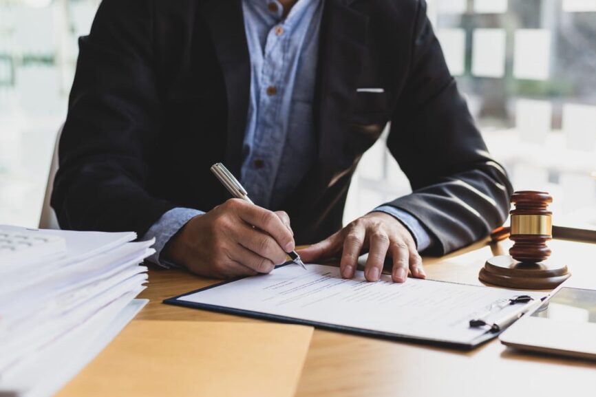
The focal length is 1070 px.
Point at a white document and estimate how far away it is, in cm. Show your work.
Location: (360, 301)
Opposite edges: (177, 298), (529, 293)
Apparent size = sqrt((529 - 177)**2 + (298 - 293)**2) = 352 px
True size ~ 32.9 cm
Depth = focal length * true size / apparent size = 1070 * 32.9 / 352 = 100.0 cm
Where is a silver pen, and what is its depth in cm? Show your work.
Location: (243, 195)
Opposite edges: (213, 164), (305, 269)
Apparent size = sqrt((305 - 213)**2 + (269 - 164)**2) = 140 px
True size ~ 14.8 cm
Depth = focal length * true size / apparent size = 1070 * 14.8 / 140 = 113.1 cm
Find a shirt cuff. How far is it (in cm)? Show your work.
Location: (168, 232)
Opposite edges: (149, 261), (183, 208)
Apparent size = sqrt((183 - 149)**2 + (261 - 208)**2) = 63 px
True size ~ 6.8 cm
Depth = focal length * true size / apparent size = 1070 * 6.8 / 63 = 115.5 cm
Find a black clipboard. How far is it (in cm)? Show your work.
Location: (323, 326)
Opposite edges: (168, 298), (498, 334)
Apparent size = sqrt((498 - 168)**2 + (334 - 298)**2) = 332 px
True size ~ 28.4 cm
Depth = focal length * true size / apparent size = 1070 * 28.4 / 332 = 91.5 cm
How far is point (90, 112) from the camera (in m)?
1.320
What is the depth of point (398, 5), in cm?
150.5
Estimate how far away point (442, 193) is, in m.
1.315
